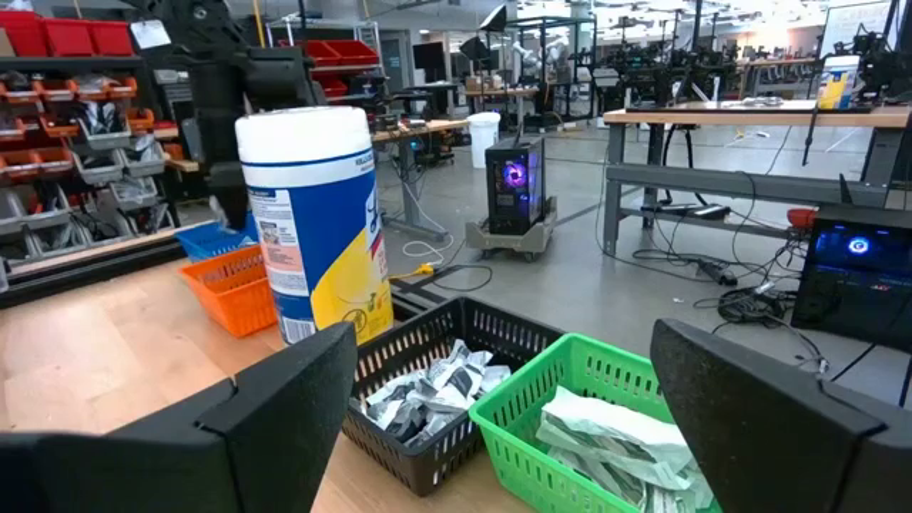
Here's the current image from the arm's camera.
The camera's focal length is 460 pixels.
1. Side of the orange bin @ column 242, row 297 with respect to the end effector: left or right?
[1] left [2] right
1
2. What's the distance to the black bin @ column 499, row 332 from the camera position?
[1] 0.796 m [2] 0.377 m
2
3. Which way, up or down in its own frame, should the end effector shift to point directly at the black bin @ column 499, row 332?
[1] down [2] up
1
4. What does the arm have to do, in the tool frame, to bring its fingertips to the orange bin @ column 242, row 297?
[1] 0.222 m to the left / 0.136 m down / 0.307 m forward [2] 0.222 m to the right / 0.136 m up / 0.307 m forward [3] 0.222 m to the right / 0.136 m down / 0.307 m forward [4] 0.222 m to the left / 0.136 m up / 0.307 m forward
1
